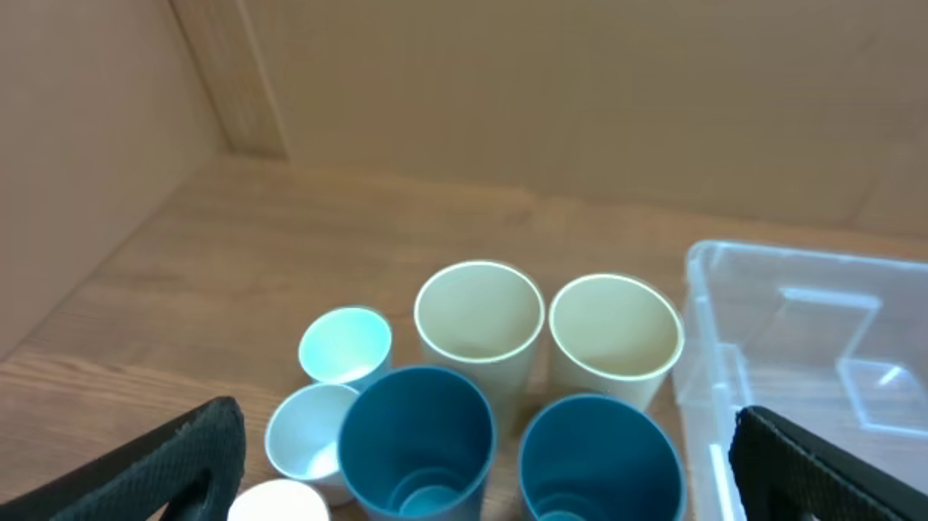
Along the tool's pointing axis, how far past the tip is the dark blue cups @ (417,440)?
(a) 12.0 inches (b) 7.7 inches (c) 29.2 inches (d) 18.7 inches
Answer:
(b) 7.7 inches
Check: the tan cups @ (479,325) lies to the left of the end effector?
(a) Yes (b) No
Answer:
(a) Yes
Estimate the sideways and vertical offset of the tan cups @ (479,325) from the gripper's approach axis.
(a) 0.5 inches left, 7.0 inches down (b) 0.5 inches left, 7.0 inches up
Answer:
(a) 0.5 inches left, 7.0 inches down
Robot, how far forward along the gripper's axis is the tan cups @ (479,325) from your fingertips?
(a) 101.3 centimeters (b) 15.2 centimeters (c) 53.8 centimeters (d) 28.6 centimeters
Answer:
(d) 28.6 centimeters
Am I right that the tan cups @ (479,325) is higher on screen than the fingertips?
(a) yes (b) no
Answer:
(a) yes
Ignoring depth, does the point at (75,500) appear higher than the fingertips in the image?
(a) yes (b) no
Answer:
(b) no
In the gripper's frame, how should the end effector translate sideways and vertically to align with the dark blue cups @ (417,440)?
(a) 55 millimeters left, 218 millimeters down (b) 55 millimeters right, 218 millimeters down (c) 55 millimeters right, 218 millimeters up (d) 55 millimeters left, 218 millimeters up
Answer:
(a) 55 millimeters left, 218 millimeters down
